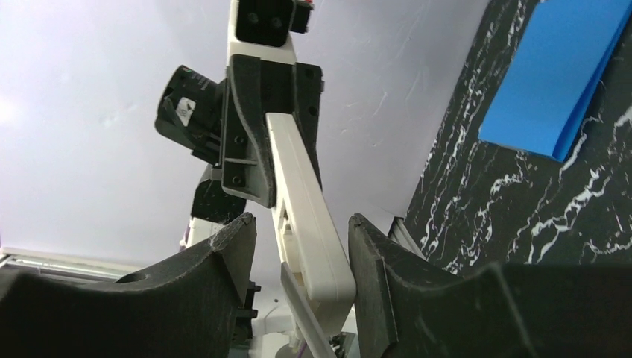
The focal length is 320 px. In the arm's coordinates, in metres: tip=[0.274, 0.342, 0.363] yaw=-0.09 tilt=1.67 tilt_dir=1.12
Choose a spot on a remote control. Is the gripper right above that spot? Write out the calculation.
Remote control: at (302, 194)
Where the gripper would land: (299, 220)
Gap right in the picture ≈ 0.007 m
Gap up in the picture ≈ 0.013 m
Picture right, in the arm's axes = (cos(yaw), sin(yaw)) = (cos(-0.09), sin(-0.09)) = (0.996, -0.090)
Picture up, in the arm's axes = (-sin(yaw), cos(yaw)) = (0.090, 0.996)
Move = gap right · picture right + gap up · picture up = 0.007 · (0.996, -0.090) + 0.013 · (0.090, 0.996) = (0.008, 0.012) m
Target = tip + move = (0.274, 0.342) + (0.008, 0.012) = (0.282, 0.354) m
Length of the move = √(0.008² + 0.012²) = 0.014 m
Lined up (within 0.02 m)? 0.014 < 0.02, so yes
